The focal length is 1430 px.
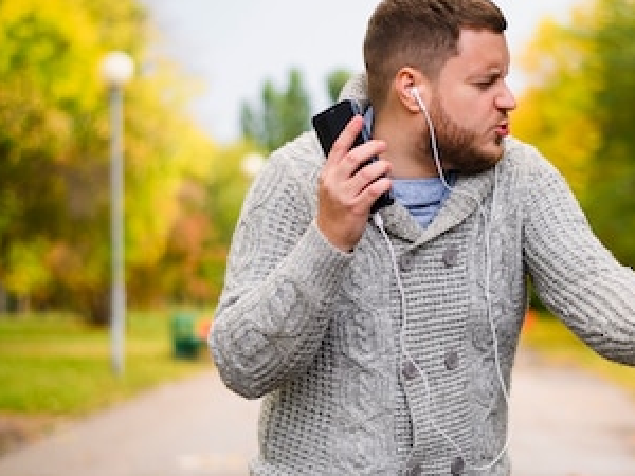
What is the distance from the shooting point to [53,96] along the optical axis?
102 ft

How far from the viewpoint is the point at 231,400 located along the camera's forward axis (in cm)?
1875

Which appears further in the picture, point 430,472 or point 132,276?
point 132,276

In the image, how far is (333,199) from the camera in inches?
99.9

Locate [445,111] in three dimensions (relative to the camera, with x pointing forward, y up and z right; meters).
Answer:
(2.72, 0.24, 0.24)

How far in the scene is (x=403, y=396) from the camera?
2.72 meters

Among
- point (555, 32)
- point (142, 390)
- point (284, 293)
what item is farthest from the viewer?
point (555, 32)

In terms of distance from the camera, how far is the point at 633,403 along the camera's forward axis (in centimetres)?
1844

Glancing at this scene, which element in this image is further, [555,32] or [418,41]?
[555,32]

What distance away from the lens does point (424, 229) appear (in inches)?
109

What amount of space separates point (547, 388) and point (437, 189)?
18.3 meters

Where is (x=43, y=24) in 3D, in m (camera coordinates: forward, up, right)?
(30.46, 4.43, -5.66)

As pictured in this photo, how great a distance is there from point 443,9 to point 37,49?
28.7 m

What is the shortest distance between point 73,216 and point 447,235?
30332 mm

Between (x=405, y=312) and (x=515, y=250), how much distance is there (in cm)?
30

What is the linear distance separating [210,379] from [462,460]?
2082 centimetres

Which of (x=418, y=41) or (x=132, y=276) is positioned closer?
(x=418, y=41)

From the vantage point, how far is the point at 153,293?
59008mm

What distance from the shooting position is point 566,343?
40.1 meters

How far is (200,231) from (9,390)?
39.2 meters

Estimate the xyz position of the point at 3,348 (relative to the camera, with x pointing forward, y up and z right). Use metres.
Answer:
(32.40, -2.44, -6.92)

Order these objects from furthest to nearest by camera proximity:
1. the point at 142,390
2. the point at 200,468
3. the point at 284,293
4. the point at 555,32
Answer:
the point at 555,32 > the point at 142,390 > the point at 200,468 > the point at 284,293

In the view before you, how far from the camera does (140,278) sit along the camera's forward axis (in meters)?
56.1
